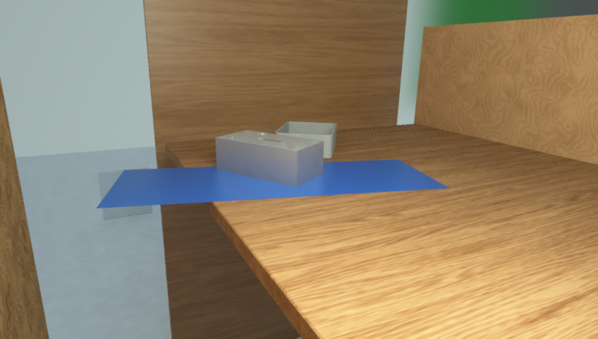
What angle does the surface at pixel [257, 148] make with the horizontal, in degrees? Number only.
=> 89
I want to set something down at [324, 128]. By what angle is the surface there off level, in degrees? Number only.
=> 90
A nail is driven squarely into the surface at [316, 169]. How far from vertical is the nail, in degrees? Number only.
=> 90
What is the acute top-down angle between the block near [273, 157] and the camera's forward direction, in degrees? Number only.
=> 59
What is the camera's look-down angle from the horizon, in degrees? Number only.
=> 16
